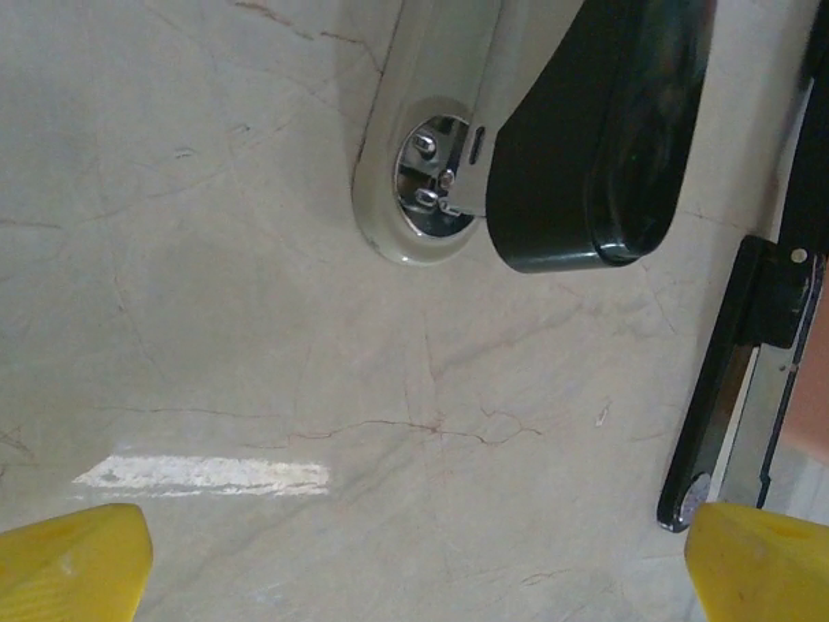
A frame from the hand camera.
jaw tip to the grey-based stapler at (x=380, y=205) distance (inches)	3
